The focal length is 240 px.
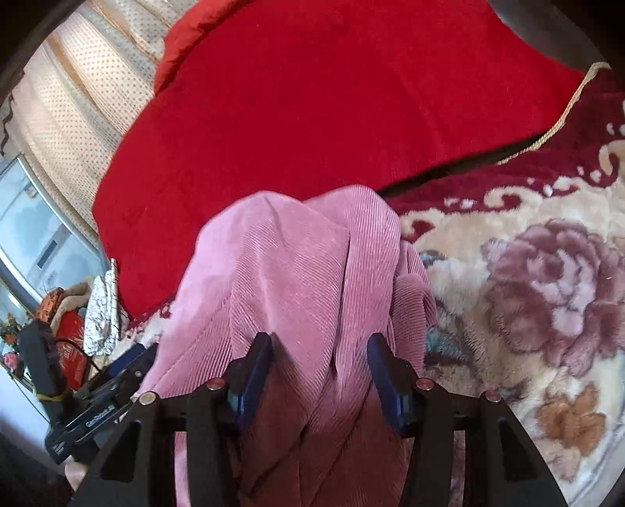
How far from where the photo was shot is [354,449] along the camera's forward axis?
0.081 m

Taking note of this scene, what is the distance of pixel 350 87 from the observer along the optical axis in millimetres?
257

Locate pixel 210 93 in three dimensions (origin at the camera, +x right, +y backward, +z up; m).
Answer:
(-0.207, -0.334, 0.355)

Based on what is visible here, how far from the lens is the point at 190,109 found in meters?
0.361

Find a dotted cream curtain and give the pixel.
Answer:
(78, 109)

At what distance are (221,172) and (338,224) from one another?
0.335 m

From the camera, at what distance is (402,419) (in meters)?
0.063

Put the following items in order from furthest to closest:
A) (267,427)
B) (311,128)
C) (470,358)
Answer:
(311,128)
(470,358)
(267,427)

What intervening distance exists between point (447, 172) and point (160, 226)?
589 millimetres

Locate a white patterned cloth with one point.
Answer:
(102, 312)

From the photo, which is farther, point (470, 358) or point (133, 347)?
point (133, 347)

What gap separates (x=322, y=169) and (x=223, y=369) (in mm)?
288

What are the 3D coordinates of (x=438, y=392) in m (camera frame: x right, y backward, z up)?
(0.042, -0.067, -0.040)

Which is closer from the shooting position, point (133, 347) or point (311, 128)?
point (133, 347)

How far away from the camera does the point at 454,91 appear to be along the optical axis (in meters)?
0.206

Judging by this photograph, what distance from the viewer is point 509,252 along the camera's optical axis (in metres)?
0.134

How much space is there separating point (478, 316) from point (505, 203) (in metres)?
0.127

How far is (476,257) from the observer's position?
0.491ft

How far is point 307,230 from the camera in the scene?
0.459 feet
